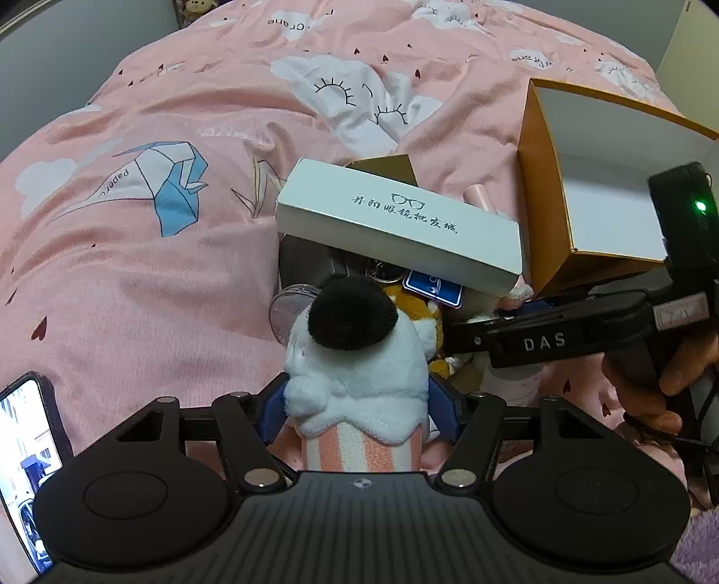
(1) Roughly how far is the surface at column 255, row 221 from the surface at column 233, row 337 in the actual scene in inches? Reply in plain English.
Solution: About 4.3 inches apart.
(2) what depth is the surface at column 255, row 221 at
Measure in inches. Reply in plain English.
Solution: Maybe 10.0 inches.
(3) camera to the surface at column 468, row 349 distance pls
Measure in inches. Reply in plain English.
Solution: I'd estimate 7.6 inches.
(4) Depth estimate for the surface at column 347, row 425, please. Measure in inches. Reply in plain English.
Solution: About 4.7 inches.
